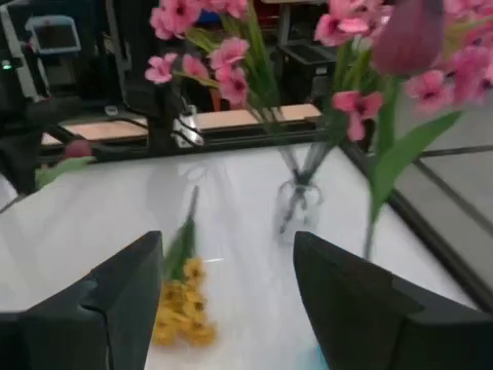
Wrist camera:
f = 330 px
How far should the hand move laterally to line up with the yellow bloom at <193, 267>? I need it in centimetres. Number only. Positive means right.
-1.8
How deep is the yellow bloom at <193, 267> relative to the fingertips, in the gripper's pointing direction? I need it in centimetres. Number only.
24.2
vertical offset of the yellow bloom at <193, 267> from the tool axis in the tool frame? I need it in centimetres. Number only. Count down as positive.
17.5
